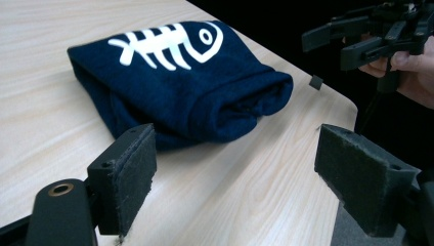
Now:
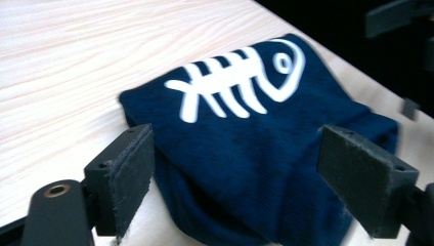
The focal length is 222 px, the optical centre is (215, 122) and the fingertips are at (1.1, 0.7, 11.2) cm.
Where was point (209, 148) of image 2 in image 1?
[140, 80]
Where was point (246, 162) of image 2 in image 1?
[169, 90]
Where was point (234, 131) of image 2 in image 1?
[163, 76]
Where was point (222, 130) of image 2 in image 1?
[153, 73]
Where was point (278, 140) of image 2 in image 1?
[197, 81]
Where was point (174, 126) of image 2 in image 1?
[113, 65]
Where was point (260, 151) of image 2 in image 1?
[182, 85]
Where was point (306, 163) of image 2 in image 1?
[215, 91]
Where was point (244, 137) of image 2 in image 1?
[170, 79]
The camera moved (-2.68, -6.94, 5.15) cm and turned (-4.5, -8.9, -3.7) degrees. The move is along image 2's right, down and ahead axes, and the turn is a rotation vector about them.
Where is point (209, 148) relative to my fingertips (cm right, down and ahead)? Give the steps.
In image 1: (140, 80)
Lens distortion: small
With the camera's turn undone = (140, 80) rotated by (4.5, 8.9, 3.7) degrees = (179, 60)
Shift in y = 60 - 148 = -88 px
Pixels from centre = 60 - 122 = -62 px
Depth = (focal length * move down - pixels from centre * move ahead) / shift = (222 * (-6.94) - (-62) * 5.15) / (-88) = (-1540.68 - (-319.3)) / (-88) = -1221.38 / (-88) = 13.9 cm
Right of the camera = (x - centre x) * depth / focal length = (209 - 215) * 13.9 / 222 = -0.4 cm
Down from the camera = (y - centre y) * depth / focal length = (148 - 122) * 13.9 / 222 = 1.6 cm
From the fingertips = (right, down, depth) - fingertips = (-0.4, 1.6, 13.9) - (1.1, 0.7, 11.2) = (-1.5, 0.9, 2.7) cm
If I closed now, would that point be between the fingertips? no
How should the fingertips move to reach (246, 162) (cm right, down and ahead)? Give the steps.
In image 1: (169, 90)
Lens distortion: small
With the camera's turn undone = (169, 90) rotated by (4.5, 8.9, 3.7) degrees = (206, 71)
Shift in y = 71 - 162 = -91 px
Pixels from centre = 71 - 122 = -51 px
Depth = (focal length * move down - pixels from centre * move ahead) / shift = (222 * (-6.94) - (-51) * 5.15) / (-91) = (-1540.68 - (-262.65)) / (-91) = -1278.03 / (-91) = 14.0 cm
Right of the camera = (x - centre x) * depth / focal length = (246 - 215) * 14.0 / 222 = 2.0 cm
Down from the camera = (y - centre y) * depth / focal length = (162 - 122) * 14.0 / 222 = 2.5 cm
From the fingertips = (right, down, depth) - fingertips = (2.0, 2.5, 14.0) - (1.1, 0.7, 11.2) = (0.9, 1.8, 2.8) cm
If I closed now, would that point be between the fingertips? no
